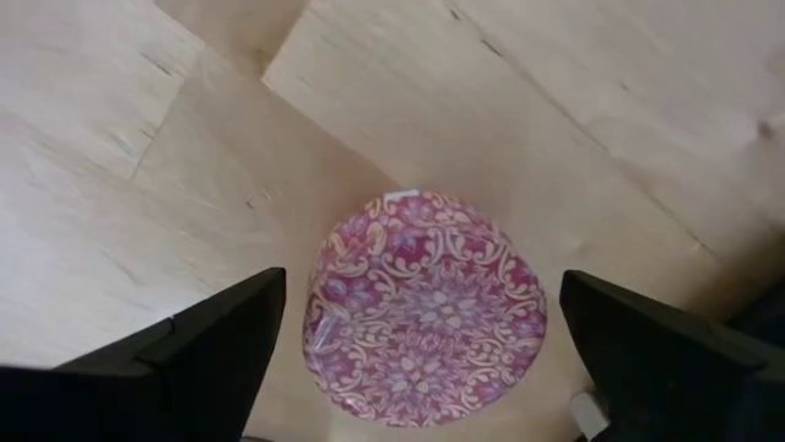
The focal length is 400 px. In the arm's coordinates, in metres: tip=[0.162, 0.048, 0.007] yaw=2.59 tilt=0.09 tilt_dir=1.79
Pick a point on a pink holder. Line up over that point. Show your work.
Pink holder: at (423, 333)
Going straight down, the gripper lands at: (429, 287)
Offset right in the image: about -0.004 m
Offset up in the image: about -0.005 m
Image right, in the arm's axes = (cos(yaw), sin(yaw)) = (cos(2.59), sin(2.59)) = (-0.852, 0.524)
Image up, in the arm's axes = (-sin(yaw), cos(yaw)) = (-0.524, -0.852)
Move = offset right * image right + offset up * image up = -0.004 * (-0.852, 0.524) + (-0.005) * (-0.524, -0.852) = (0.006, 0.002) m
New position = tip + move = (0.162, 0.048) + (0.006, 0.002) = (0.168, 0.050) m
Length of the move = sqrt(0.006^2 + 0.002^2) = 0.006 m
Lined up to begin with (within 0.02 m)? 0.006 < 0.02, so yes
